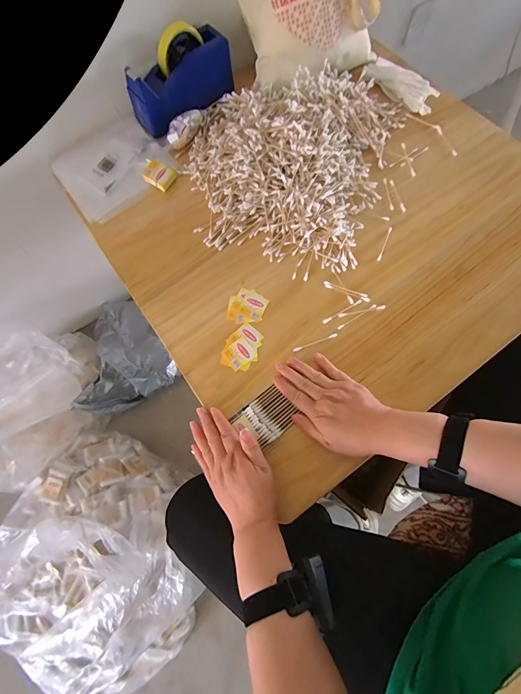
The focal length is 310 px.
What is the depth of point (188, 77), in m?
0.556
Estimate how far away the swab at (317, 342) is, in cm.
48.9
